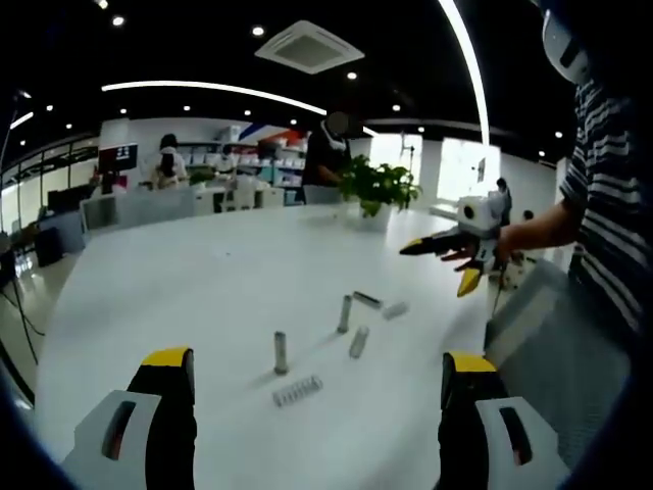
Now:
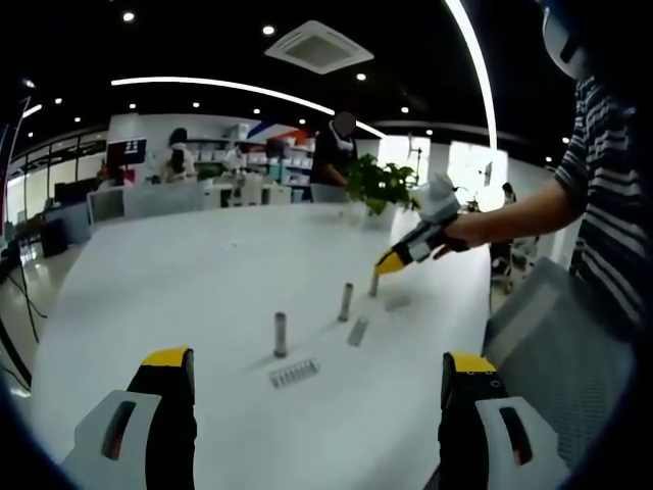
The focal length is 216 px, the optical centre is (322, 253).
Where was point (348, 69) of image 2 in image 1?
[339, 69]
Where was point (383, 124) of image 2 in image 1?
[374, 122]
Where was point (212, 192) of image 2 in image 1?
[204, 196]
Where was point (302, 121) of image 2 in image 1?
[293, 122]
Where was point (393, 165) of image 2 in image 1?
[387, 166]
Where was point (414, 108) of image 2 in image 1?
[406, 106]
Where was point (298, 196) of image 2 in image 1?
[291, 197]
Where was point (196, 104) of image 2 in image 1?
[187, 107]
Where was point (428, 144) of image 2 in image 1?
[420, 141]
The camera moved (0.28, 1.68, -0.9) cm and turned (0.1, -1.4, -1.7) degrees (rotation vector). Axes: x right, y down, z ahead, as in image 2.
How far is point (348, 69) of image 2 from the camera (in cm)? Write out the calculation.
In image 1: (339, 69)
Lens distortion: too large to triangulate
Depth ~ 260.5 cm
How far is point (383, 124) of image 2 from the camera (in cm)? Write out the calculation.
In image 1: (374, 122)
Lens distortion: too large to triangulate
Depth ~ 451.5 cm
